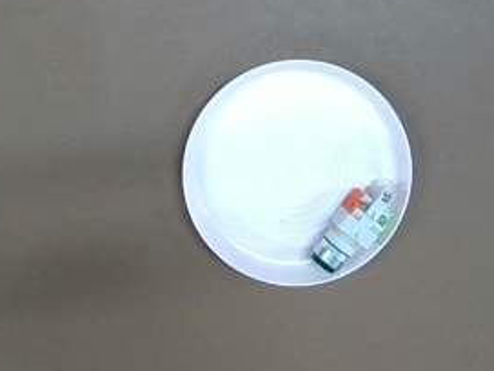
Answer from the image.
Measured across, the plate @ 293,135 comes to 18.5 cm.
